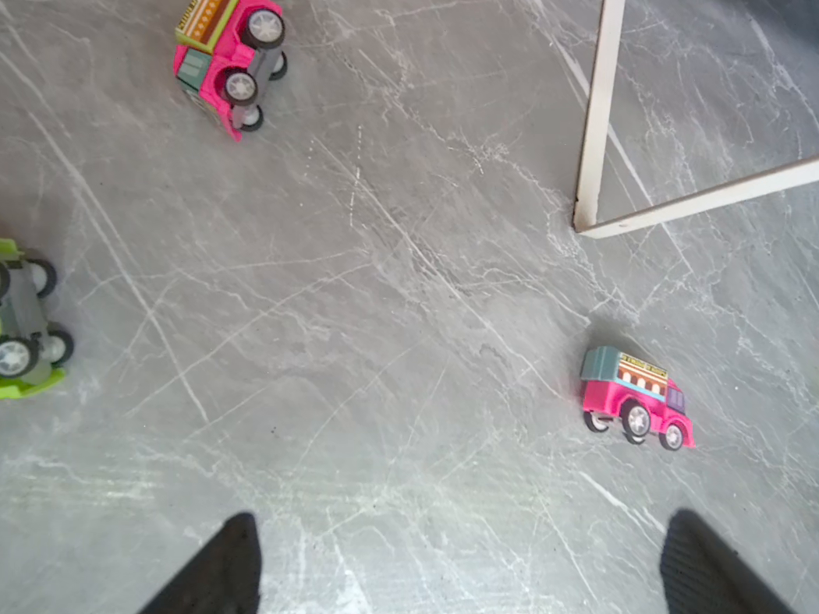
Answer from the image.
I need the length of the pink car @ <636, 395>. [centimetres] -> 4.9 centimetres
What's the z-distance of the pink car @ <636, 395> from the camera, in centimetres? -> 23.2 centimetres
